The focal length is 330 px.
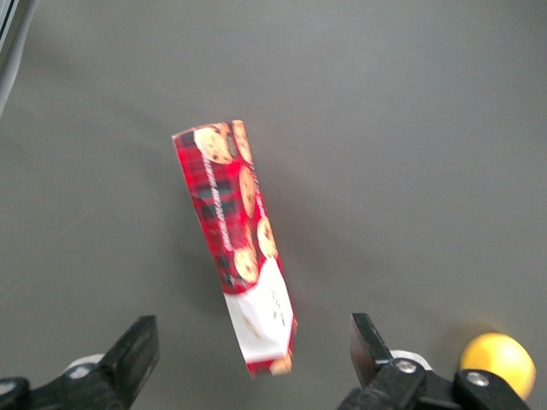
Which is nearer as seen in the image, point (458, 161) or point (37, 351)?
point (458, 161)

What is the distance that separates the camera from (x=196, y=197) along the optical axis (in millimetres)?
276

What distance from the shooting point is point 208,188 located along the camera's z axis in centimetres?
27.4

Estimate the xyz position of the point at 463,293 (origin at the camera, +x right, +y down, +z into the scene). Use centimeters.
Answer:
(22.1, 9.9, 38.7)

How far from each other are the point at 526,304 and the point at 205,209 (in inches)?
15.11

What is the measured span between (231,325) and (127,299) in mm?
136

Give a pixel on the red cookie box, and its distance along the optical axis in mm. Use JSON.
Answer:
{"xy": [239, 239], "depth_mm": 290}

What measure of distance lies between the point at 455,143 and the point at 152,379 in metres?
0.48

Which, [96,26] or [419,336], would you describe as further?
[419,336]

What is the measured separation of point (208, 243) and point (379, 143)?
0.21m

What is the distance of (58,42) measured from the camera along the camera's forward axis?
35.4 centimetres

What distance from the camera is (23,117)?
375 millimetres

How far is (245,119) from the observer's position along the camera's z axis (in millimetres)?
358

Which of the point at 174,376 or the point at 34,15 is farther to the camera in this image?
the point at 174,376

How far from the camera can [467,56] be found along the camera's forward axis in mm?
330

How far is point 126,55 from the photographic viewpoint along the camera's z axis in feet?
1.15

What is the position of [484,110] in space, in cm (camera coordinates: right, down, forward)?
(21.5, -10.2, 34.0)

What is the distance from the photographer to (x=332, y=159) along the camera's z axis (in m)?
0.36
